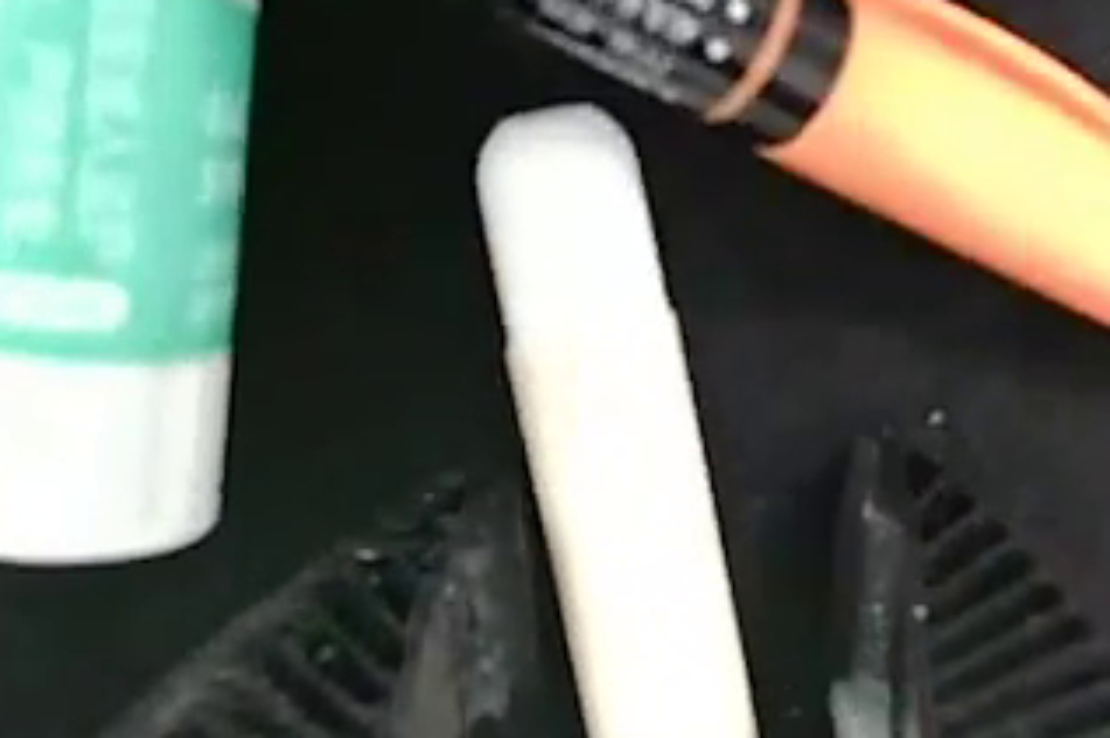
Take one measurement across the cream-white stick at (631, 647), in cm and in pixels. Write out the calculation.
Actual span ≈ 1.3 cm
Opposite edges: (571, 660), (735, 626)
Apparent span = √((735 - 571)² + (660 - 626)²) = 167 px
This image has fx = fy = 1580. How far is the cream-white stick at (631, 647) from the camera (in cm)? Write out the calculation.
Depth = focal length × actual span / apparent span = 1580 × 1.3 / 167 = 12.3 cm
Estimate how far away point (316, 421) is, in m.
0.123
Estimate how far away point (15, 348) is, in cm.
9.8
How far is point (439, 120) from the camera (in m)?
0.121
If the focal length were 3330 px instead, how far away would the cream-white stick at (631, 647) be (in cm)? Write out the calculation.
Depth = focal length × actual span / apparent span = 3330 × 1.3 / 167 = 25.9 cm
